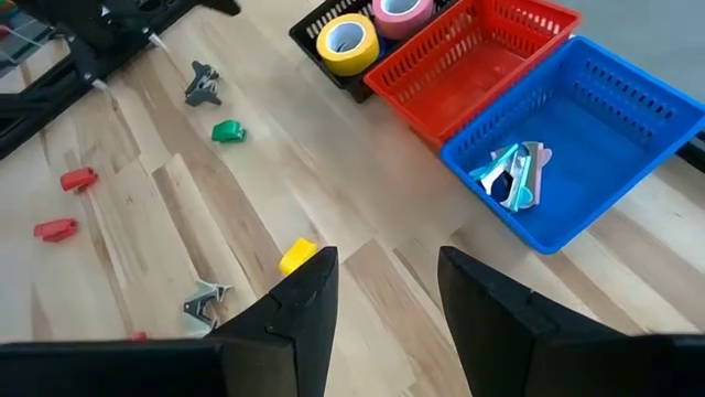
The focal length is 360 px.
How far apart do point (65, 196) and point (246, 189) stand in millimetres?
282

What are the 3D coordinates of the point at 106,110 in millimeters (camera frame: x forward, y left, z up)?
(516, 370, 128)

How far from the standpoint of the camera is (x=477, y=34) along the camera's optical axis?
370mm

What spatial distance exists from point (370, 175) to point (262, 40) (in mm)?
261

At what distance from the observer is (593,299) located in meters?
0.27

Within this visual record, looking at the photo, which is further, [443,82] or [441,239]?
[443,82]

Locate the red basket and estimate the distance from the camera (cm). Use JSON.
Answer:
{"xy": [473, 55], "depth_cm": 37.2}

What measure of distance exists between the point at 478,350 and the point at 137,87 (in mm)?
592

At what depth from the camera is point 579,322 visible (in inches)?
2.44

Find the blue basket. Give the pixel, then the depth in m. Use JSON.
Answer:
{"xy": [595, 121], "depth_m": 0.314}

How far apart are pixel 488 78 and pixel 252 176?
272mm

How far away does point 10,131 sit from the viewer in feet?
1.76

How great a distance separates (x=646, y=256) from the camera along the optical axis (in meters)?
0.27

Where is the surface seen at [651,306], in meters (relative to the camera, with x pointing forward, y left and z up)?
(0.262, -0.217, -0.080)

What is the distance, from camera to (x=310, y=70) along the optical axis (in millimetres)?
434

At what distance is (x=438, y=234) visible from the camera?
0.32 m

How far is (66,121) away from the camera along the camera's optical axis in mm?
534

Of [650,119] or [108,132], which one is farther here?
[108,132]

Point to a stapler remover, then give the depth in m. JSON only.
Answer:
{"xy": [512, 174], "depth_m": 0.291}

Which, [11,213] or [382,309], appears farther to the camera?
[11,213]
